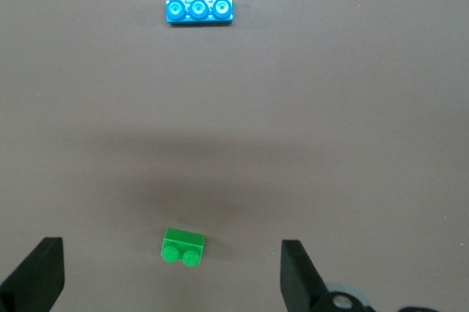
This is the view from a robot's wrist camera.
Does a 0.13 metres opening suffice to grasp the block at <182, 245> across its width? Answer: yes
